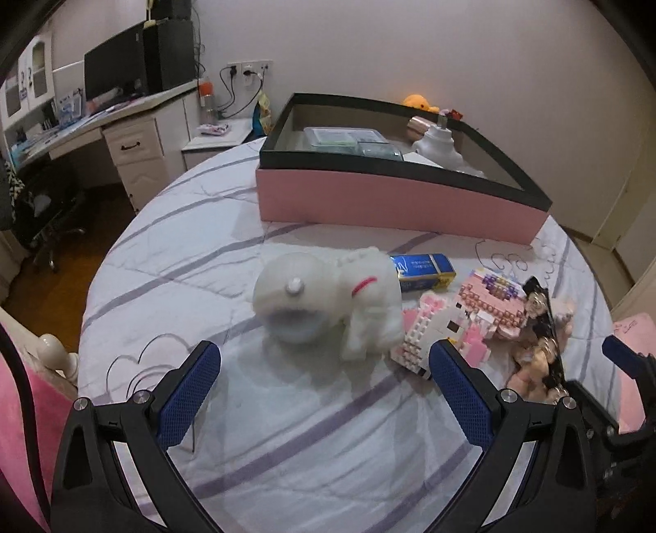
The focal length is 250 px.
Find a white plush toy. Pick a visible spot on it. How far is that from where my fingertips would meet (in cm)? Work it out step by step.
Where the fingertips would meet: pixel (321, 336), depth ~ 13.1 cm
White plush toy: pixel (301, 294), depth ~ 9.5 cm
Forward = object depth - fingertip depth = 9.5 - 13.1 = -3.6 cm
Right of the fingertips ~ -0.7 cm
Down from the fingertips ~ -2.5 cm
Distance = sqrt(forward**2 + right**2 + down**2) = sqrt((-3.6)**2 + (-0.7)**2 + (-2.5)**2) = 4.4 cm
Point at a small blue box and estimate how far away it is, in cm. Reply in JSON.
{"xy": [427, 271], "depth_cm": 15.0}
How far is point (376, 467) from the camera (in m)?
0.09
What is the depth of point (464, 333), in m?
0.11
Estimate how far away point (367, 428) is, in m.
0.10
